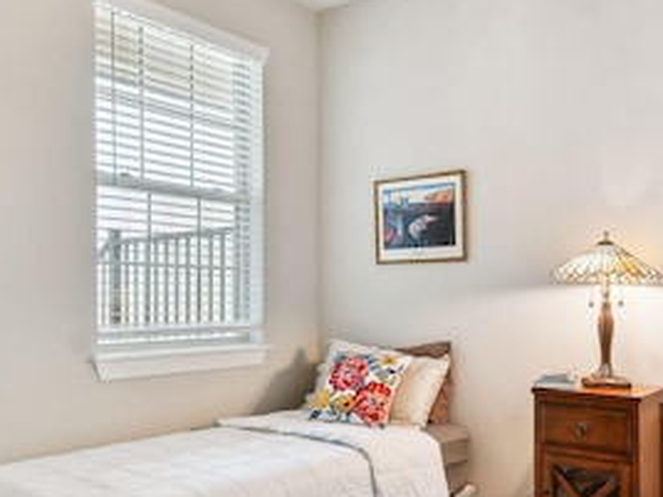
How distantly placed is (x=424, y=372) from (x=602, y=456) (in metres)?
0.98

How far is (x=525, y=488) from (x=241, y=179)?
2.12 m

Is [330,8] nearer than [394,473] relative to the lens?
No

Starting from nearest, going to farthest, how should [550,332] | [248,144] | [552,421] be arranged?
[552,421] < [550,332] < [248,144]

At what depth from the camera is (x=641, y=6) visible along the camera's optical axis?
306cm

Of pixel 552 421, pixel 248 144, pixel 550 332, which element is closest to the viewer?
pixel 552 421

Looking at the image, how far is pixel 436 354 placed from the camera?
3544 mm

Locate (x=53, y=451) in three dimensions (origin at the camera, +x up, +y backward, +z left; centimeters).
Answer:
(-82, -299, 109)

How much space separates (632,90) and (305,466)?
2.08 m

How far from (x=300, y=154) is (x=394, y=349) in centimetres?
123

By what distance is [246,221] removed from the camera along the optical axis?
3941 mm

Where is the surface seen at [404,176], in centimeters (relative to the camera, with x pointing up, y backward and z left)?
(37, -385, -40)

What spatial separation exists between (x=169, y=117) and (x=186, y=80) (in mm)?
217

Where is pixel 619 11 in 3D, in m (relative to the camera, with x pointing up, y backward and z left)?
(1.03, -3.13, -1.27)

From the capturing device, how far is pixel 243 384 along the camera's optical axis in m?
3.76

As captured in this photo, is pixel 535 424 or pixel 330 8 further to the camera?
pixel 330 8

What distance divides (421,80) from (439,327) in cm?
129

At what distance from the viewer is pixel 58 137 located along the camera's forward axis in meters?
3.11

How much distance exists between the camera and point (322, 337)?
419cm

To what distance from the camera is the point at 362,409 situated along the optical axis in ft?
10.7

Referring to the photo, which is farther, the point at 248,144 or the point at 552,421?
the point at 248,144

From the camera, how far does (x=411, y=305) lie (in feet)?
12.4

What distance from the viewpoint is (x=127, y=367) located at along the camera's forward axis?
3.25m
